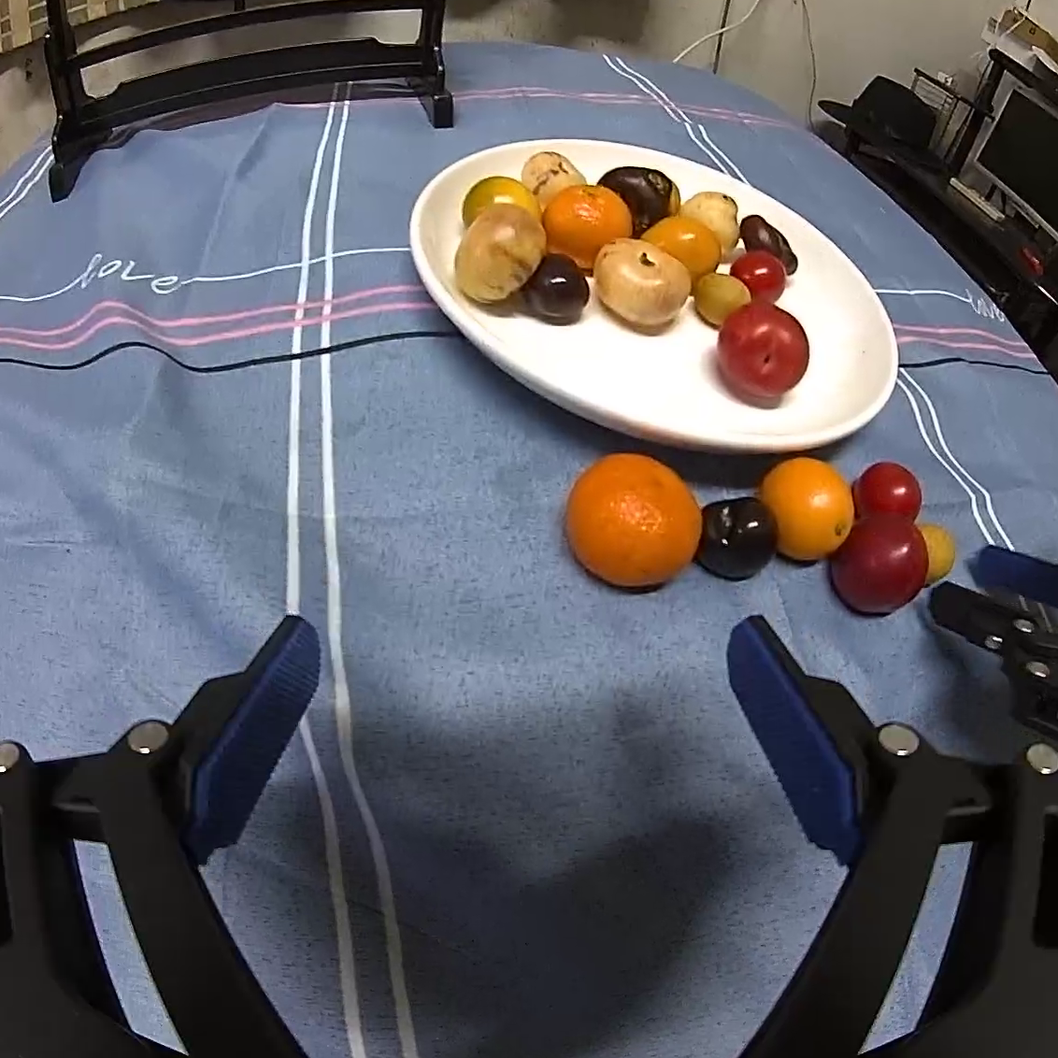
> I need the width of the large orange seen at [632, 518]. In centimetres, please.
4.4 cm
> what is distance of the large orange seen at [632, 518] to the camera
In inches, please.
6.7 in
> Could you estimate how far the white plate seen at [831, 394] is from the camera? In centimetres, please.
24.5 cm
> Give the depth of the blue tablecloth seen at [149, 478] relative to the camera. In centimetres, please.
17.6 cm
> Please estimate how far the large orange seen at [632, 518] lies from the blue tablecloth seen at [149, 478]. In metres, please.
0.168 m
